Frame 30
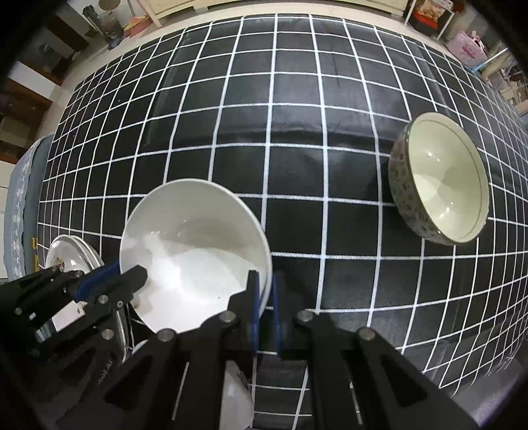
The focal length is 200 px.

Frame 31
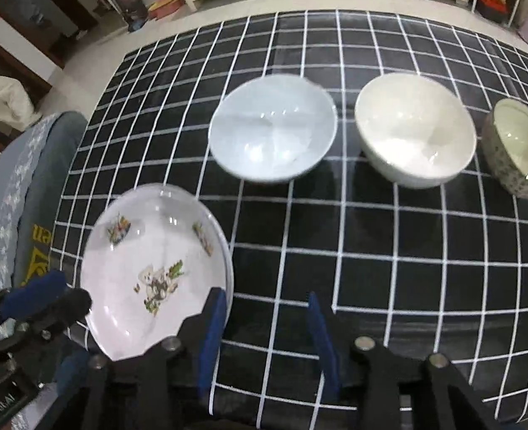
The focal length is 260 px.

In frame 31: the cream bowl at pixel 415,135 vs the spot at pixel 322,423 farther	The cream bowl at pixel 415,135.
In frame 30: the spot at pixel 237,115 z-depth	17.4 cm.
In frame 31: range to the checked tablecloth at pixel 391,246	20.3 cm.
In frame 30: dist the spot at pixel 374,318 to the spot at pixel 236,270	13.2 cm.
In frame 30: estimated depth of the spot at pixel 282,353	6.4 cm.
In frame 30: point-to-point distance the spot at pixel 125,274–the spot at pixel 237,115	17.4 cm.
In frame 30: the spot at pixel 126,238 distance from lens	13.2 cm.
